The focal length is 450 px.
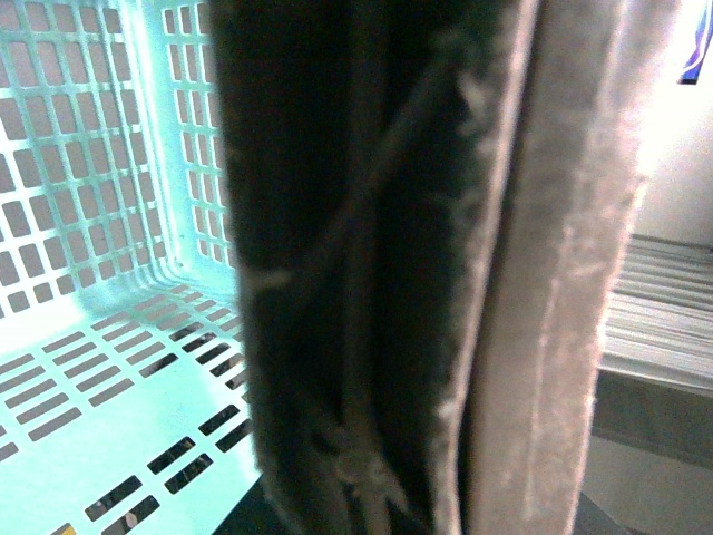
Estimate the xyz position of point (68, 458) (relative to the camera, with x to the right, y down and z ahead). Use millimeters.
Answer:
(-137, 88, 210)

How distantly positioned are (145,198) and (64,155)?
0.060m

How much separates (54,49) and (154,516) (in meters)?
0.250

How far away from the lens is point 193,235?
1.109 feet

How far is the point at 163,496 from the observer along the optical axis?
0.643ft

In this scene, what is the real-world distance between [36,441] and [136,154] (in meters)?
0.185

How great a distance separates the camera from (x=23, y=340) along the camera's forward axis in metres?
0.274

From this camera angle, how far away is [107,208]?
0.298 meters

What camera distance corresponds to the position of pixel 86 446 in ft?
0.706

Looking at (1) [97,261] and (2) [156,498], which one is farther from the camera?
(1) [97,261]

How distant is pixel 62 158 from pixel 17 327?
10.7cm

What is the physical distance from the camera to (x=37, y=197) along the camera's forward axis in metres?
0.262

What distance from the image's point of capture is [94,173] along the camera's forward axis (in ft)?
0.932

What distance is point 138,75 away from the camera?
285 mm

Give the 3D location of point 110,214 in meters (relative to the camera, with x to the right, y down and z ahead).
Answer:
(-0.167, -0.040, 0.301)

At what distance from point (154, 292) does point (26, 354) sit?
85 millimetres

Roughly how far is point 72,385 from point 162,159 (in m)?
0.156

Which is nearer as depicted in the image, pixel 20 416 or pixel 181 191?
pixel 20 416

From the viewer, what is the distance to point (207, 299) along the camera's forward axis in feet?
1.052

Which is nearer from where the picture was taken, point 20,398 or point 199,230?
point 20,398

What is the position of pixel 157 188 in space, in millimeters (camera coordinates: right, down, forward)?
(-143, -61, 318)
